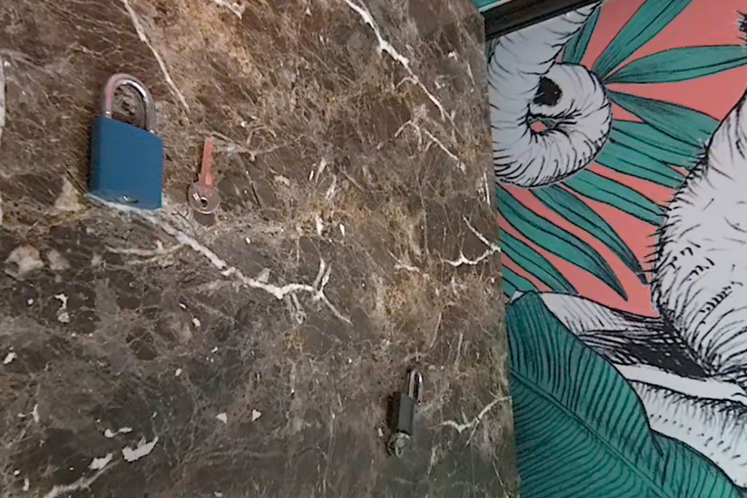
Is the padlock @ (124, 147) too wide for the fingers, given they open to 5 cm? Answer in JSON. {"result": false}
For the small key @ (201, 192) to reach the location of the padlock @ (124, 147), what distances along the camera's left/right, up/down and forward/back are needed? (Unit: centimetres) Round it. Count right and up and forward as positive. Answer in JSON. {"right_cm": -3, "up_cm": 1, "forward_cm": -5}
